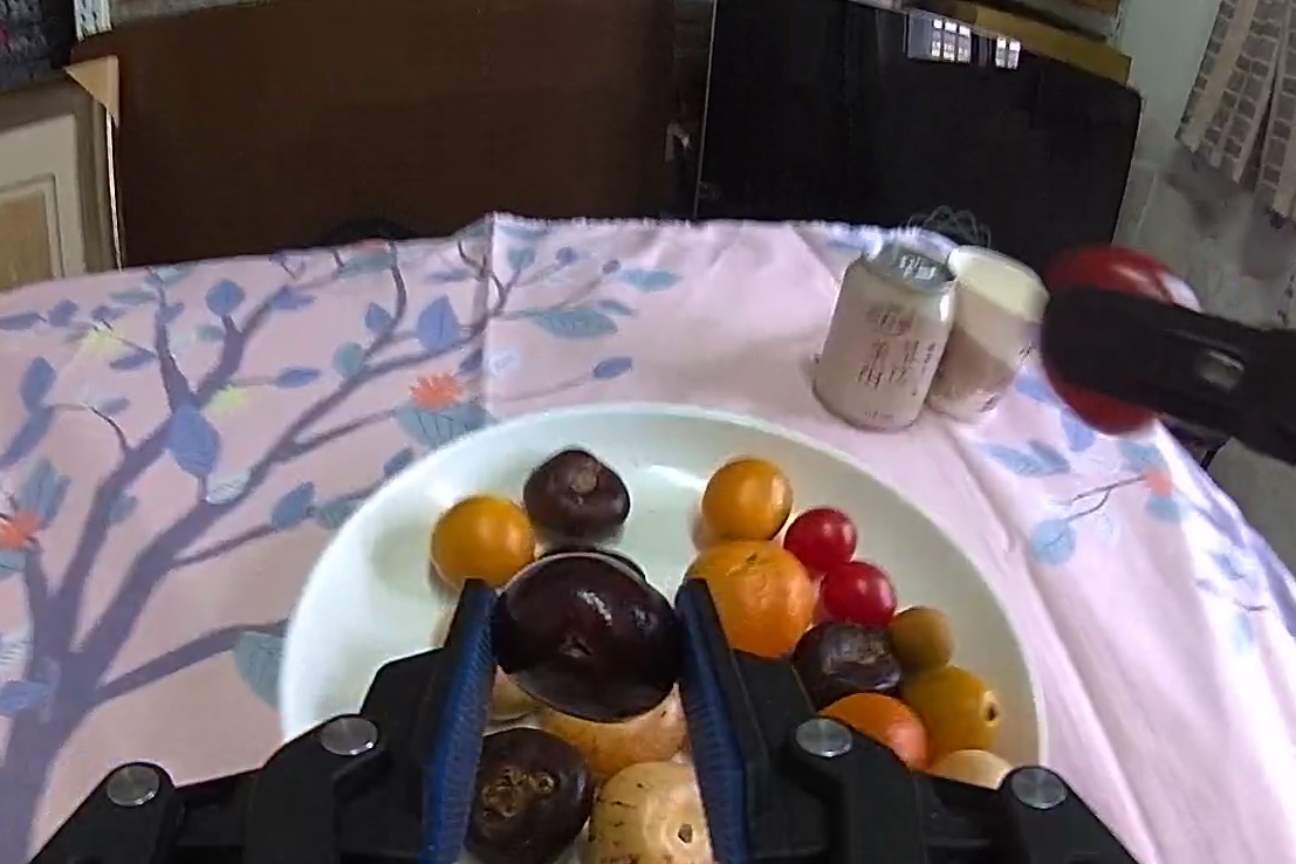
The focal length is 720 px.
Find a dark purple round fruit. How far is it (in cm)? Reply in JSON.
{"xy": [589, 635], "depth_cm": 10.4}
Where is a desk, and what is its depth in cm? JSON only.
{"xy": [6, 590], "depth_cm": 23.5}
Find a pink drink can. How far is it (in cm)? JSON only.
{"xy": [884, 338], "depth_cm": 34.3}
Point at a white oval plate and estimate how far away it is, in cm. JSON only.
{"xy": [383, 541], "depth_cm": 25.2}
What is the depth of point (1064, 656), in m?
0.255
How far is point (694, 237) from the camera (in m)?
0.532
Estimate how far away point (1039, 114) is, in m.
1.023
